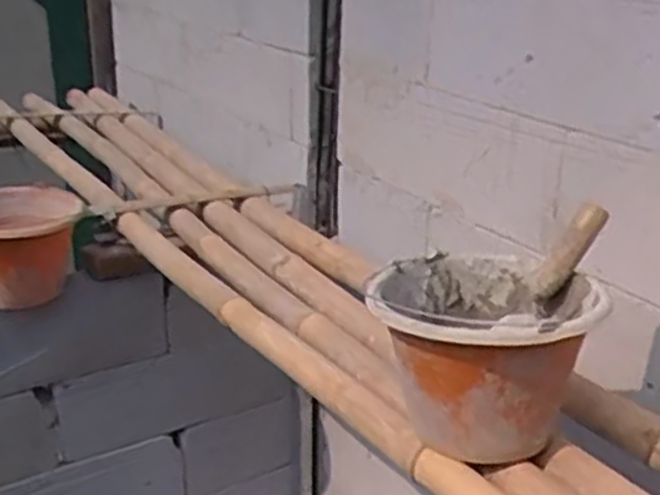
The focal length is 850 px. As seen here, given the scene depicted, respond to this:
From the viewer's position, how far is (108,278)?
6.061 ft

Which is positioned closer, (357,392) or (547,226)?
(357,392)

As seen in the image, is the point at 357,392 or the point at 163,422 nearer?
the point at 357,392

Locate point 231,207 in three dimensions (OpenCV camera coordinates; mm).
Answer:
(-229, -93, 1961)

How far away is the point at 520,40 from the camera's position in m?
1.337

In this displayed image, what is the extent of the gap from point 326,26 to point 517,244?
874 millimetres

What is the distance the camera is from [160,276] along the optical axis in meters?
1.851

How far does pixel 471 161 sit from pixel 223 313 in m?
0.515

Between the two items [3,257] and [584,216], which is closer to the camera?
[584,216]

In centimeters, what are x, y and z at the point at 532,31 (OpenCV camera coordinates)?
(31.3, -33.3, 131.6)

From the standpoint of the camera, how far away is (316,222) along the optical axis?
211.1 cm

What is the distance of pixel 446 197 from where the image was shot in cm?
159.5

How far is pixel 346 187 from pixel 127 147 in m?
1.134

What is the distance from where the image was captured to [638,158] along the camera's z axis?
1.159 m

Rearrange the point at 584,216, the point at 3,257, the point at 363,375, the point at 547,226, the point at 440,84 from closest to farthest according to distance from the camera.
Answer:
the point at 584,216 < the point at 363,375 < the point at 547,226 < the point at 440,84 < the point at 3,257

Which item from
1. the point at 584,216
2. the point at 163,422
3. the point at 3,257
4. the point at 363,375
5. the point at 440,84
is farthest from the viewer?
the point at 163,422

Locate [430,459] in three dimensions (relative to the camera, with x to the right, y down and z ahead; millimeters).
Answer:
(113, 239, 959)

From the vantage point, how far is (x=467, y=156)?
5.004ft

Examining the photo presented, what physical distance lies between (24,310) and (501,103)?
1065 mm

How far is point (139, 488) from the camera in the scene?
2068mm

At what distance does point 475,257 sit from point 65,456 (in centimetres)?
125.4

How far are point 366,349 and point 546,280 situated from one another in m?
0.338

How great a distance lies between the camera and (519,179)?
141.1 centimetres
